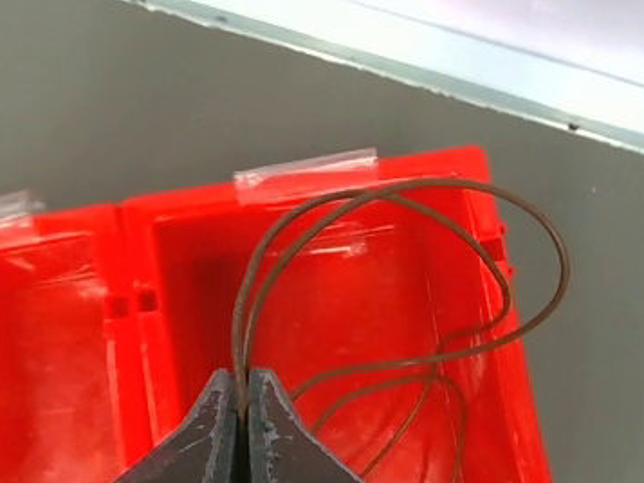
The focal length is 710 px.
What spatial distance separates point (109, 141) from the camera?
1.027 feet

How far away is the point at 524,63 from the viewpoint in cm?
33.0

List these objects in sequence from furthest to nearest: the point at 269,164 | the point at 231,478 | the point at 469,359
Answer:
the point at 269,164
the point at 469,359
the point at 231,478

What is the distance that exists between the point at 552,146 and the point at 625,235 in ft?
0.161

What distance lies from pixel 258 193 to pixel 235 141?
9.5cm

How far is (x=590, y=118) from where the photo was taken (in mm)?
330

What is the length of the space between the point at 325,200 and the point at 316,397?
0.338 ft

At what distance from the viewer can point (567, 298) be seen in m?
0.308

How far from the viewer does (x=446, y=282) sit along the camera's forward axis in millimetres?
275

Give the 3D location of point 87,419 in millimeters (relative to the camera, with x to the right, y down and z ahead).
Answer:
(-99, 75, 288)

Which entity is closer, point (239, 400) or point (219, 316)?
point (239, 400)

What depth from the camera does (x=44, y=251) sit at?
23.5 centimetres

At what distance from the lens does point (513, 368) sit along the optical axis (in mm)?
227

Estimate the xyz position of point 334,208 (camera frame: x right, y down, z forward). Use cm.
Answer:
(0.4, -1.1, 24.2)

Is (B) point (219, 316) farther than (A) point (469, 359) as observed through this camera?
Yes

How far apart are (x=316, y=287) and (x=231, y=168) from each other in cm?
6.5

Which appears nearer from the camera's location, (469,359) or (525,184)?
(469,359)

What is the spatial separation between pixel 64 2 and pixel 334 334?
19.6 centimetres

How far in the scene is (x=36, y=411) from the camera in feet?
0.945

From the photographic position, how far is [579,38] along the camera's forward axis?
31.6 centimetres

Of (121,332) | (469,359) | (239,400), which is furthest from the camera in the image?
(469,359)

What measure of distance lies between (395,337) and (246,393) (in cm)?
17.8

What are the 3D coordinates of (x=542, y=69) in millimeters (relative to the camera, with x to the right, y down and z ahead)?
(98, -76, 330)
